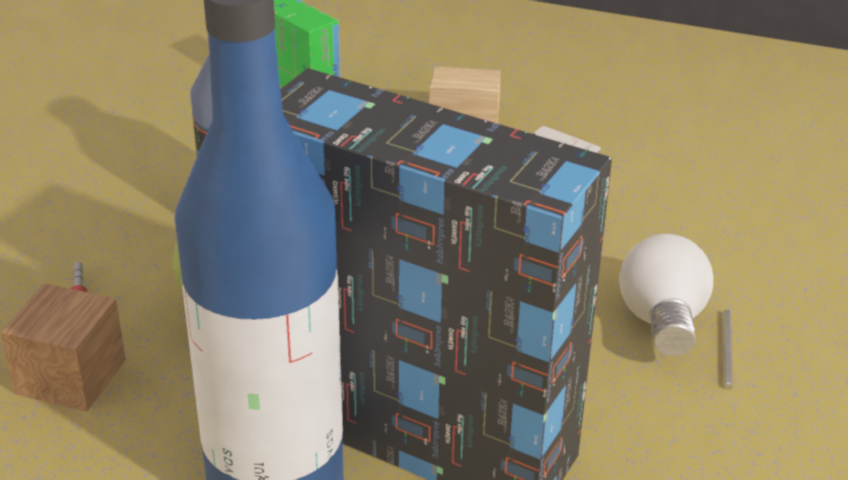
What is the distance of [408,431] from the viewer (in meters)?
0.738

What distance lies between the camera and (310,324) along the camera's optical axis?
64.5cm

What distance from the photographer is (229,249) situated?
1.995 feet

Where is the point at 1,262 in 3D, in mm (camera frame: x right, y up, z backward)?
(-287, -15, -909)

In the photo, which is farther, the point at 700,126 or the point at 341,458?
the point at 700,126

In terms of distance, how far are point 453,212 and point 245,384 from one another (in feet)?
0.435

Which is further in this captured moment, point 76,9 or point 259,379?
point 76,9

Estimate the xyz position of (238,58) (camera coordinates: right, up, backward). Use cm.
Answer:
(-7.9, 7.8, -57.4)

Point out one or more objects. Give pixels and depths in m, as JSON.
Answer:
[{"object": "cube", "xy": [64, 346], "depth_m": 0.766}, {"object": "bottle", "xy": [259, 271], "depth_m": 0.613}]

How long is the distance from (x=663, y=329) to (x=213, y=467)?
279mm

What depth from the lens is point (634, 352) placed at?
842 mm

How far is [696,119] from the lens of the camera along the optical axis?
42.17 inches

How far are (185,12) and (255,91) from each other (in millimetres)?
658

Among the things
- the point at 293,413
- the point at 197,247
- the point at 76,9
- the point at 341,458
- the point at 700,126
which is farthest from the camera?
the point at 76,9

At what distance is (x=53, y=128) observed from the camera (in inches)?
41.28

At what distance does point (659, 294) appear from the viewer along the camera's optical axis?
2.698ft

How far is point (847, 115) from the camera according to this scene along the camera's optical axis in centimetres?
107.9

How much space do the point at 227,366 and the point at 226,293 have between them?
0.152 feet
